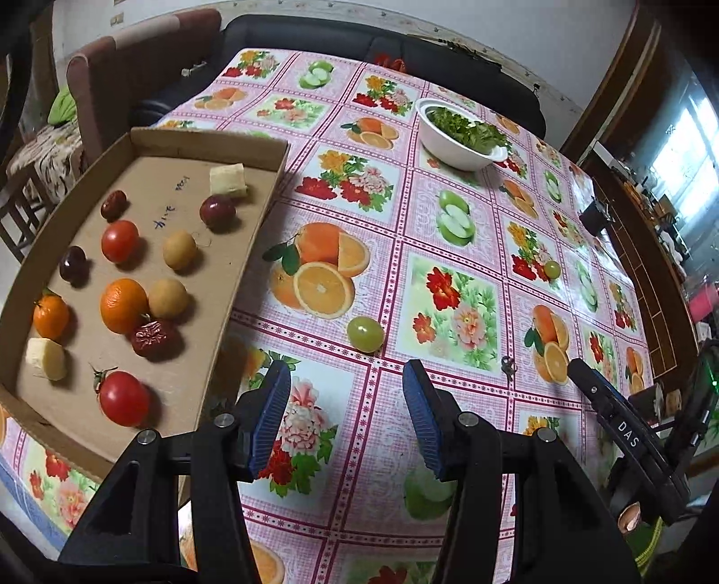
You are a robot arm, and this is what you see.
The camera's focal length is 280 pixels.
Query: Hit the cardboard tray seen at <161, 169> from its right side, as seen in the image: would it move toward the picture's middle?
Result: No.
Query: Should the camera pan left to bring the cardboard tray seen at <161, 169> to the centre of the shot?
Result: Yes.
